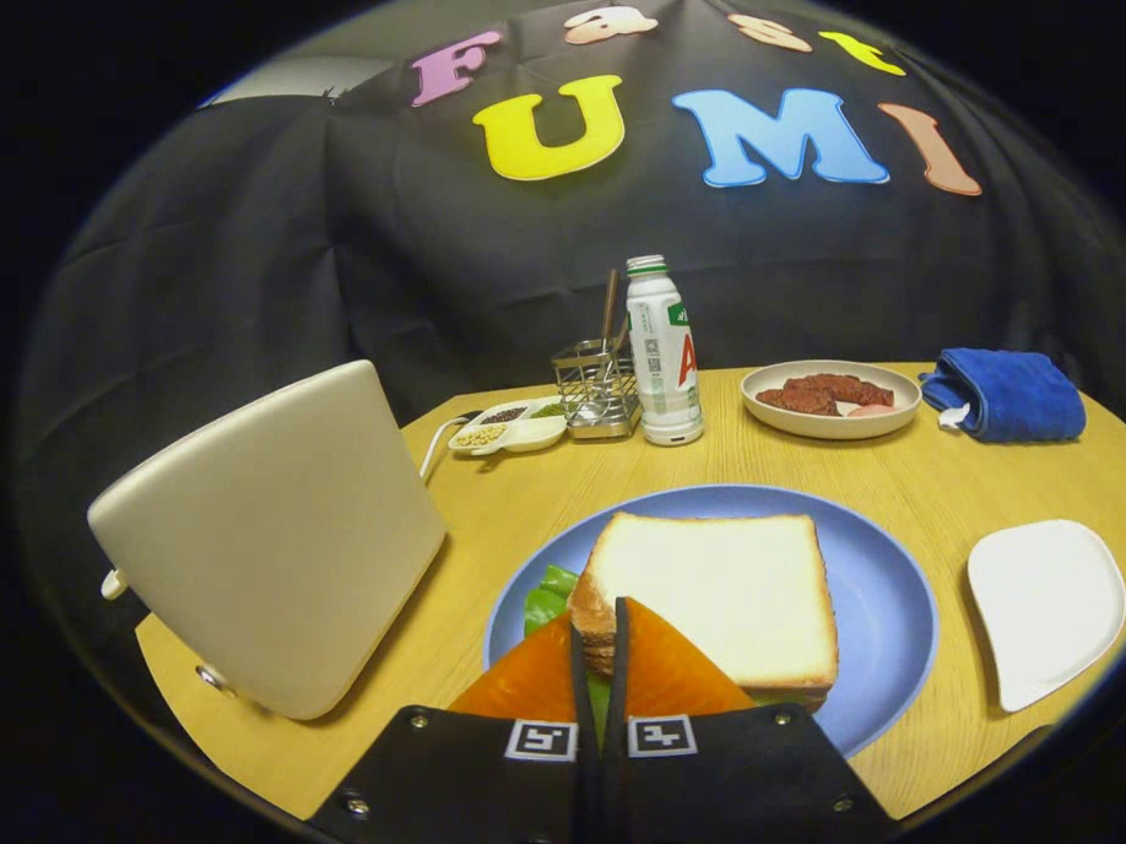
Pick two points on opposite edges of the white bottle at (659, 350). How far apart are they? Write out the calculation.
True size ≈ 6.0 cm
Endpoints: (632, 354), (693, 346)
Size in the image = √((693 - 632)² + (354 - 346)²) = 62 px
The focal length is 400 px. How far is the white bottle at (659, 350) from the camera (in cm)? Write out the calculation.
Depth = focal length · true size / size in the image = 400 · 6.0 / 62 = 38.7 cm
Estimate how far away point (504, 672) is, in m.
0.096
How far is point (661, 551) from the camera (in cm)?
16.7
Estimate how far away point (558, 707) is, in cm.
8.1
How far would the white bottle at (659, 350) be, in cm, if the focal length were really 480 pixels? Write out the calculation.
Depth = focal length · true size / size in the image = 480 · 6.0 / 62 = 46.5 cm
